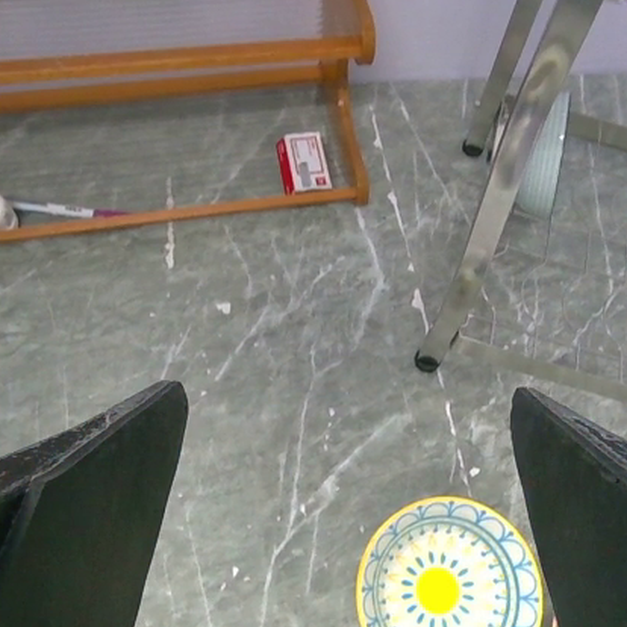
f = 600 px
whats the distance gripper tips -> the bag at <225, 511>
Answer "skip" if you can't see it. skip
